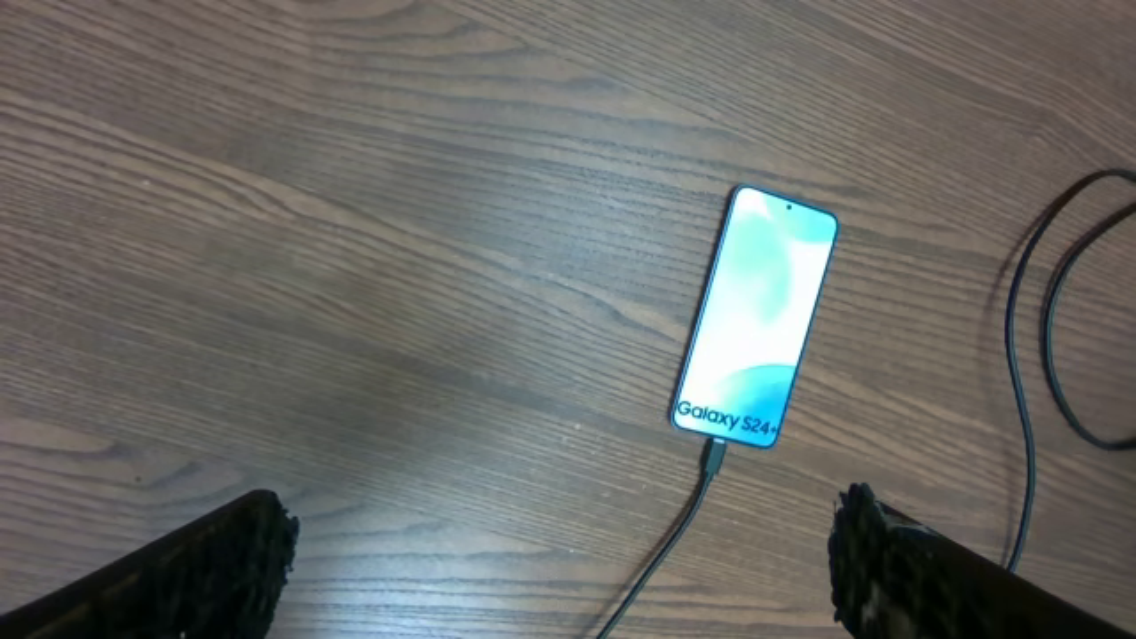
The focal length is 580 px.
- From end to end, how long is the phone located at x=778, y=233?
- 15.5 cm, roughly.
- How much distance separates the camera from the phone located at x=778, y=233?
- It's about 36.1 cm away.
